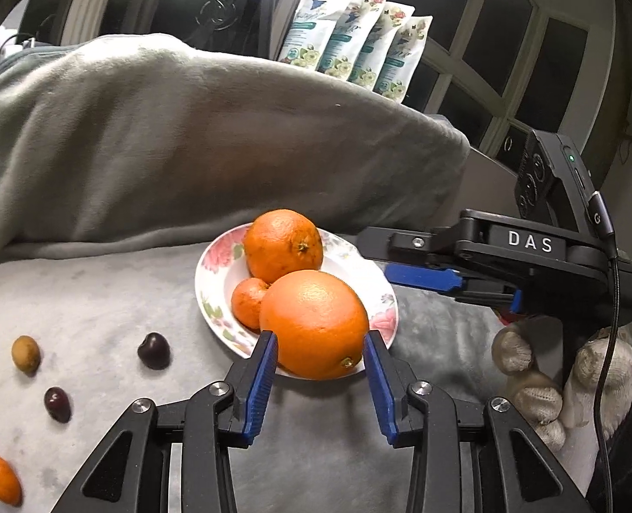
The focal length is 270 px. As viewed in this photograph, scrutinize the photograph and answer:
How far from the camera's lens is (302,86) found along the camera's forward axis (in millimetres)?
222

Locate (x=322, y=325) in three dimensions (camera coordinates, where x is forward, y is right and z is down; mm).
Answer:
(138, 3, 36)

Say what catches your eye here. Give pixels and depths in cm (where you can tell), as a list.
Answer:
- big orange (316, 323): 13.9 cm
- flowered plate (215, 258): 22.5 cm
- mandarin (0, 478)

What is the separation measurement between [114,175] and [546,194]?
1.092 feet

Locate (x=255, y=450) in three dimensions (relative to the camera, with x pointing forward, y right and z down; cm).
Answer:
(13.4, -3.9, 12.1)

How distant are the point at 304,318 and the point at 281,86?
0.207 meters

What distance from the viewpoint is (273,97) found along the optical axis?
217 millimetres

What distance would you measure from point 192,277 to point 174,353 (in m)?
0.081

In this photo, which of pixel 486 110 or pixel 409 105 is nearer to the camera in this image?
pixel 409 105

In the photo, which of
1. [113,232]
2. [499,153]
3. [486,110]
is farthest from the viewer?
[499,153]

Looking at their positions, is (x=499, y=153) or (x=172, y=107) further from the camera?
(x=499, y=153)

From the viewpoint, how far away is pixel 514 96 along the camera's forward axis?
121.9 cm

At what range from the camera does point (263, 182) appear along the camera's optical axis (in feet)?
0.904

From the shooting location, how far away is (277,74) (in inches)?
8.09

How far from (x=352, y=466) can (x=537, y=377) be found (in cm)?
13.3

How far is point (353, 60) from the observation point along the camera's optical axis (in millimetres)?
365

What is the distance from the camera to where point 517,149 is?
138.2cm

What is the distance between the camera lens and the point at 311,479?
0.125m
